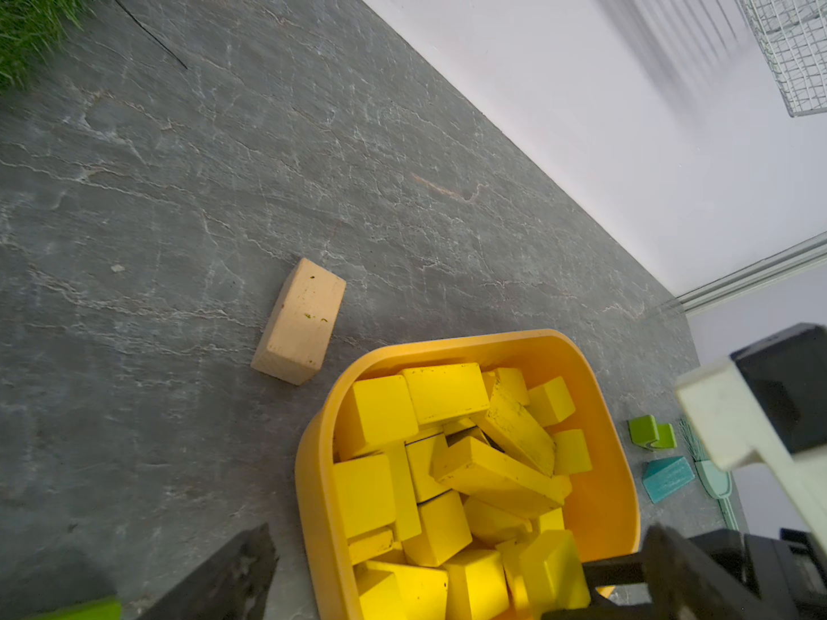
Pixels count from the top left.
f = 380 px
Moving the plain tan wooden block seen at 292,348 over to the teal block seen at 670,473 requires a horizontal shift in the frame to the right.
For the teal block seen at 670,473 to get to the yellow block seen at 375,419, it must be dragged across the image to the left.
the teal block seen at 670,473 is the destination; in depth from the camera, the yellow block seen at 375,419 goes farther
